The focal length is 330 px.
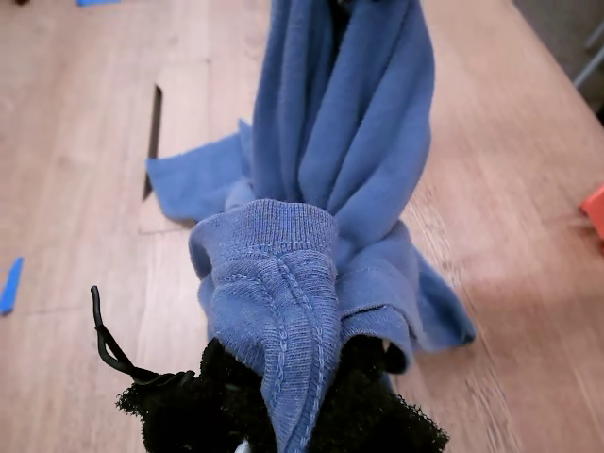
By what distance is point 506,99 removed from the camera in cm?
49.5

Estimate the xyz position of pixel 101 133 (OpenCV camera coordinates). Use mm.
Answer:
(-294, -132, 477)

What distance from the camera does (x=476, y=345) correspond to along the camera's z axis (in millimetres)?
345

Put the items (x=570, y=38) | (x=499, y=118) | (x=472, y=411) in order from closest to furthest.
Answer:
(x=472, y=411) → (x=499, y=118) → (x=570, y=38)

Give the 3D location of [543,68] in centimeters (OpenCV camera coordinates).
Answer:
(38.1, -24.9, 52.2)

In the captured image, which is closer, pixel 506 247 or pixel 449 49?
pixel 506 247

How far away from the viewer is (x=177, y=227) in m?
0.406

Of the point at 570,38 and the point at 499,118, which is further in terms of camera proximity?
the point at 570,38

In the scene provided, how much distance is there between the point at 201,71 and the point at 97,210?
0.267 metres

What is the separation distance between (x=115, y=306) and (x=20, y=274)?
0.432 ft

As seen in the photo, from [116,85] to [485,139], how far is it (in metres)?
0.564

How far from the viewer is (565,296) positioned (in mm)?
366

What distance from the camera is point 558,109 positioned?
487mm

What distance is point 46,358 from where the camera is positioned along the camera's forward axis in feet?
1.138

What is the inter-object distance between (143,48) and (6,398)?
0.525 m

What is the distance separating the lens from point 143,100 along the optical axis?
0.500m

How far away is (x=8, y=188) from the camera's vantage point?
44.3 centimetres

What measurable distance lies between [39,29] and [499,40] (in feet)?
2.668

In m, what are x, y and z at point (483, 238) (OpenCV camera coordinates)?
(0.219, 0.017, 0.400)

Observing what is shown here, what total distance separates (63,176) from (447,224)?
1.681 feet

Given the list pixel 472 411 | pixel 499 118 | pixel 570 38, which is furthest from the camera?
pixel 570 38

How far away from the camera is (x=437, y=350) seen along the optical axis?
34.3 centimetres

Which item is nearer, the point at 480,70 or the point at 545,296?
the point at 545,296
